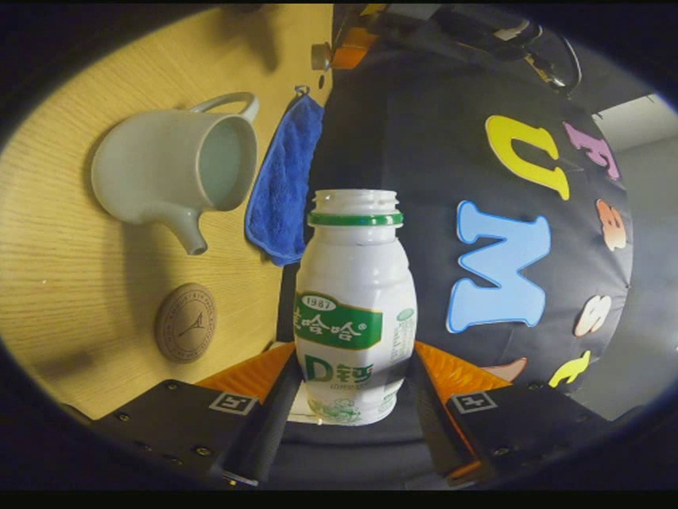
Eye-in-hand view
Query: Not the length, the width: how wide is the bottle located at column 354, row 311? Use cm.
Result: 5.5 cm
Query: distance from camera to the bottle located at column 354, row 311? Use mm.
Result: 92 mm
